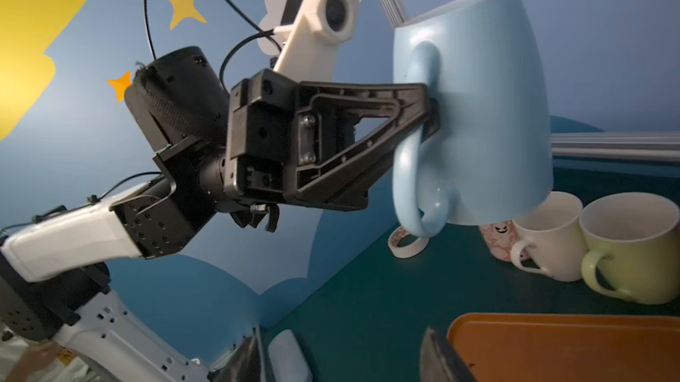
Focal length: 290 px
In a horizontally mirrored copy of this shot, the green mug near [627, 222] sits on which side of the blue mug near [476, 177], right or left?
A. right
B. left
=> B.
Leaving out the nearer of the green mug near [627, 222] and the blue mug near [476, 177] to the camera, is the blue mug near [476, 177] the one left?
A. no
B. yes
=> A.
Would a gripper moving from the green mug near [627, 222] to the blue mug near [476, 177] need to go rightward in the frame?
A. no
B. yes
=> A.
If the arm jogs its gripper a bit to the right in the camera image, does that move it away from or toward the white cup?
A. toward
B. away from
=> A.
If a marble started at the white cup and rolled straight toward the left edge of the photo, would it cross the photo's centre line?
A. yes
B. no
=> A.
